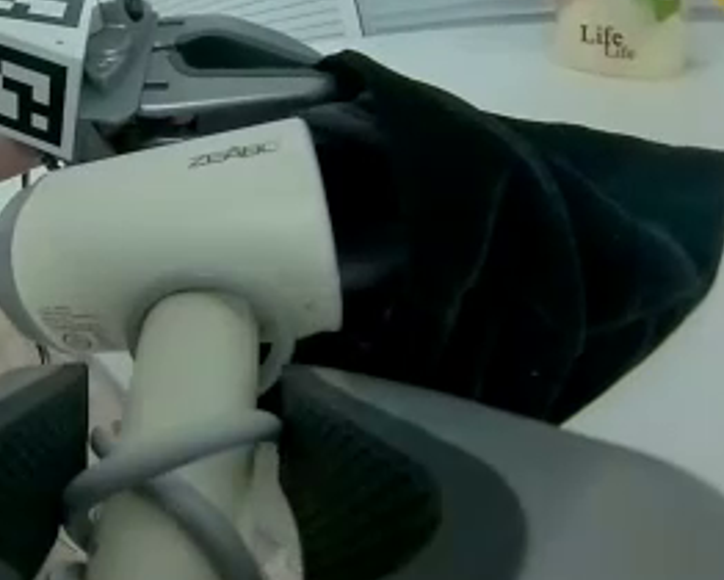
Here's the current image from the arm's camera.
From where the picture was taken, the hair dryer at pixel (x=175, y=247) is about 9 centimetres away.
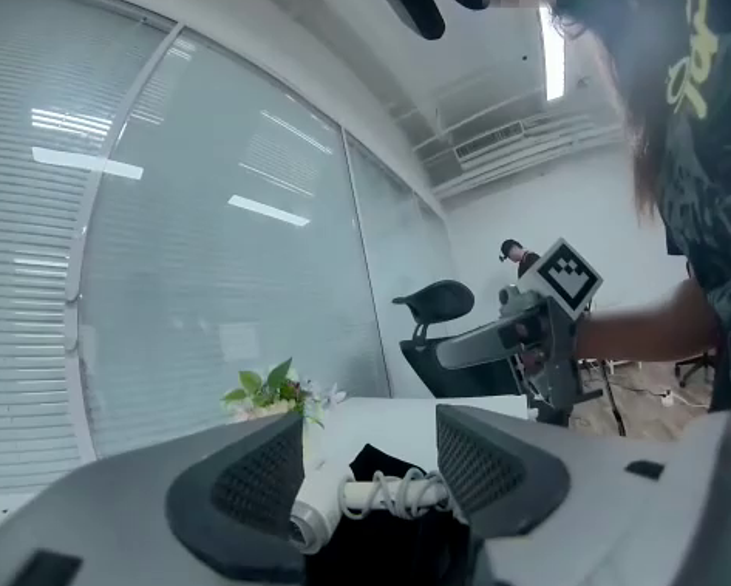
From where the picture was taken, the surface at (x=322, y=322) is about 85 centimetres away.
